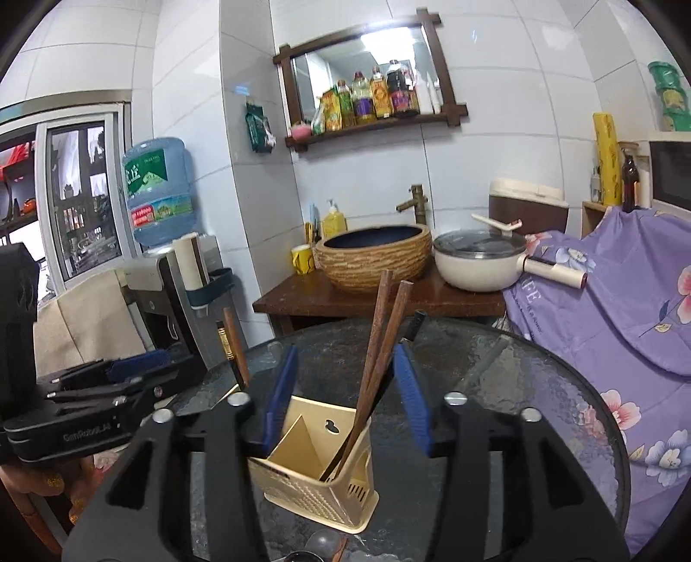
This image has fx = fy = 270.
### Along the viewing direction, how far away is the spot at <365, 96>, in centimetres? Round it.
85 cm

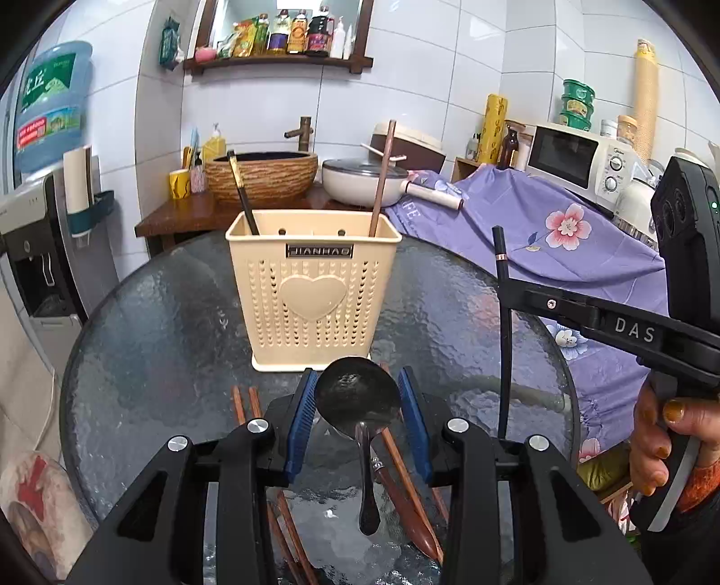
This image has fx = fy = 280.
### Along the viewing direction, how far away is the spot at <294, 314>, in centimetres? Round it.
25 cm

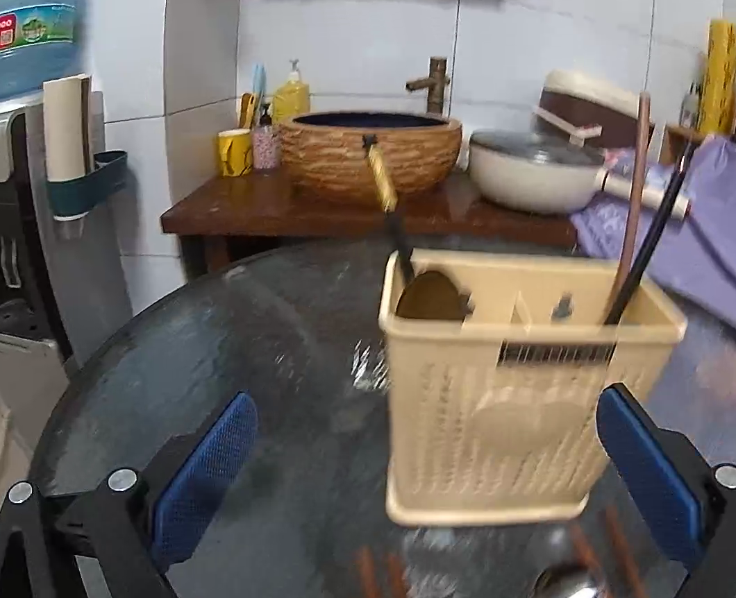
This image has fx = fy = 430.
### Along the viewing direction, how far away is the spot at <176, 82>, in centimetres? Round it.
72 cm

